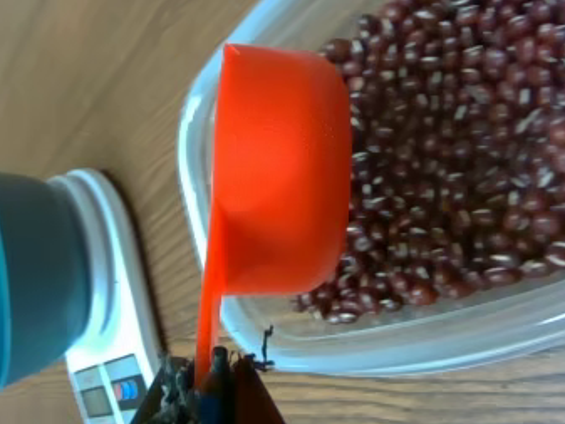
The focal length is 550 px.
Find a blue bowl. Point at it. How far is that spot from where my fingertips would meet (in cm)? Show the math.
Where the fingertips would meet: at (222, 388), depth ≈ 9.5 cm
Blue bowl: at (20, 250), depth ≈ 35.1 cm
Forward = object depth - fingertip depth = 35.1 - 9.5 = 25.6 cm
Right of the fingertips ≈ -13.1 cm
Down from the fingertips ≈ 0.5 cm
Total distance = √(forward² + right² + down²) = √(25.6² + (-13.1)² + 0.5²) = 28.8 cm
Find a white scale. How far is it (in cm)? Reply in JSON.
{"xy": [114, 357], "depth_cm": 41.1}
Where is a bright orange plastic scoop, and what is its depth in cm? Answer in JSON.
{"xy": [282, 124], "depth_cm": 10.9}
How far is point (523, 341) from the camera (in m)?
0.119
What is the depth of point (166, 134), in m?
0.375
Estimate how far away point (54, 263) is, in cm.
36.8
